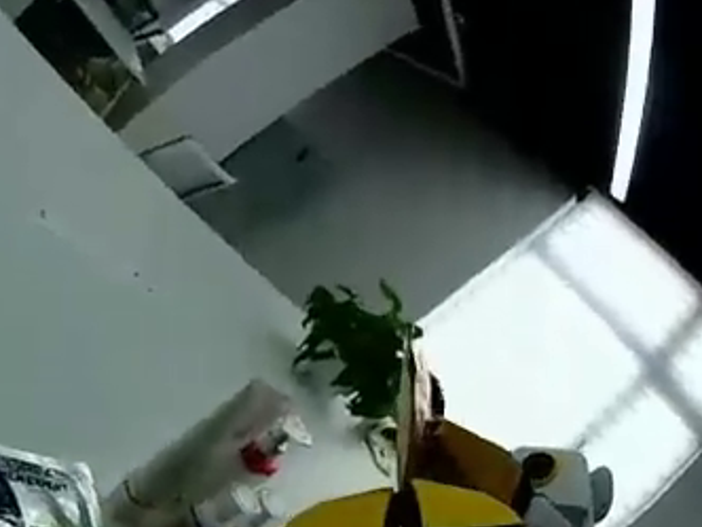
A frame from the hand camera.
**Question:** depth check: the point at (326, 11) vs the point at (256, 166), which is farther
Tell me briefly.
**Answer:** Probably the point at (256, 166).

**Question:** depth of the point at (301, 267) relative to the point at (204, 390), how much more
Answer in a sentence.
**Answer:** My estimate is 8.4 feet.

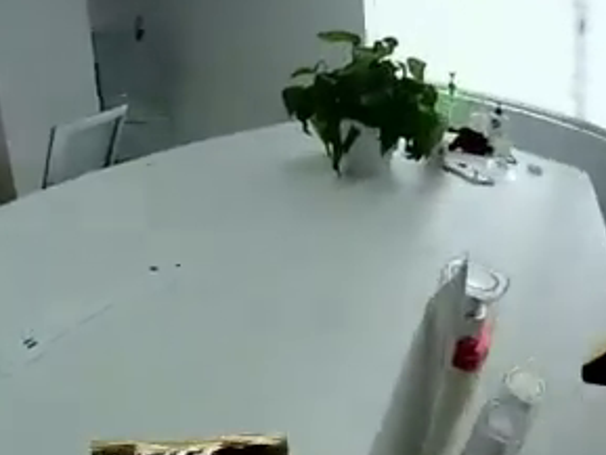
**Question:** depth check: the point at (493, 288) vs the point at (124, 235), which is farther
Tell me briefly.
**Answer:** Probably the point at (124, 235).

